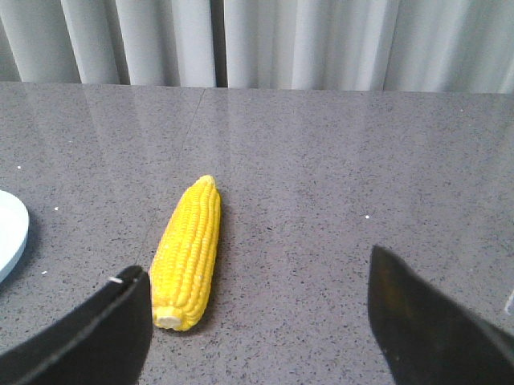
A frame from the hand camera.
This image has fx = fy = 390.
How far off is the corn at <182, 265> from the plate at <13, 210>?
8.4 inches

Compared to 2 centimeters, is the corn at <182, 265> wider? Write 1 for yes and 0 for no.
1

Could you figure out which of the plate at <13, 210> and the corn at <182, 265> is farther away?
The plate

